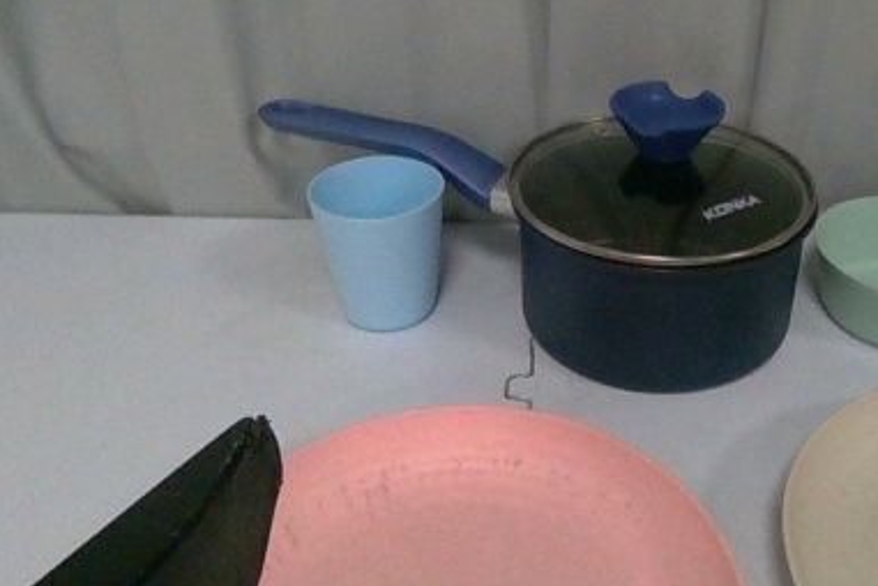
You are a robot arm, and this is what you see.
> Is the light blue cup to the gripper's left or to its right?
Left.
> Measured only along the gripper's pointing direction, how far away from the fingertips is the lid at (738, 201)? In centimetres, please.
About 35.2 cm.
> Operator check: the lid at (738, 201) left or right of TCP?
Right.
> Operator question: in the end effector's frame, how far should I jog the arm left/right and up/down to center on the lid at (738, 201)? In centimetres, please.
9.1 cm to the right, then 16.0 cm down.
